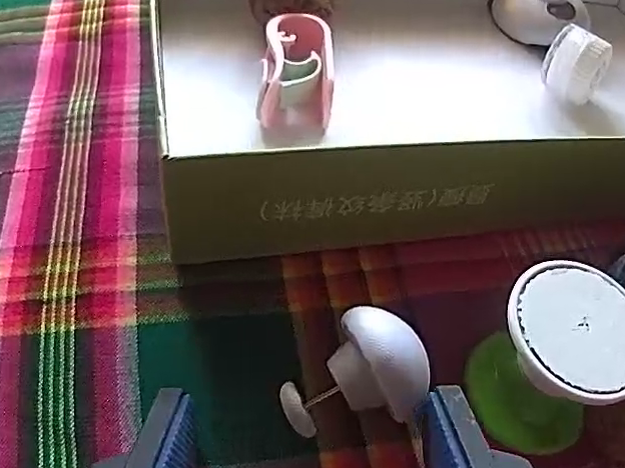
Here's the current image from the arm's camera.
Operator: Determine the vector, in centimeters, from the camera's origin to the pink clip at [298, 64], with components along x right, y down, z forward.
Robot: (-0.2, -5.7, 18.7)
